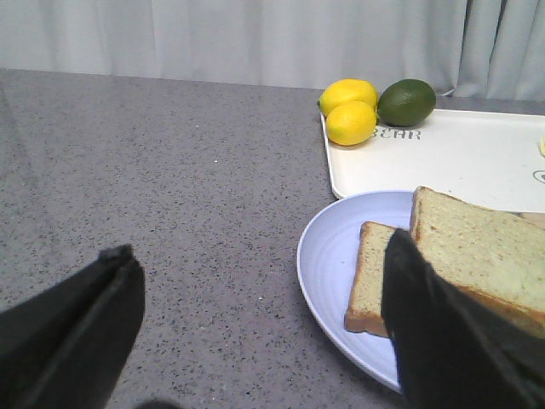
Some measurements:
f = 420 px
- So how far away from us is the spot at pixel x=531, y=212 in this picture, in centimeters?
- The camera is 42.8 cm from the spot at pixel x=531, y=212.
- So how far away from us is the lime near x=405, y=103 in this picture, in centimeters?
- The camera is 58.6 cm from the lime near x=405, y=103.
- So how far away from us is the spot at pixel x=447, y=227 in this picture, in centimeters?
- The camera is 32.9 cm from the spot at pixel x=447, y=227.
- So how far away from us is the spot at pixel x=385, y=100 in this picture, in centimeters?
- The camera is 59.9 cm from the spot at pixel x=385, y=100.
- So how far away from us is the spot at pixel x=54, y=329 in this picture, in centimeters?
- The camera is 7.1 cm from the spot at pixel x=54, y=329.
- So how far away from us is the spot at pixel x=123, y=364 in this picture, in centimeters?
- The camera is 9.7 cm from the spot at pixel x=123, y=364.
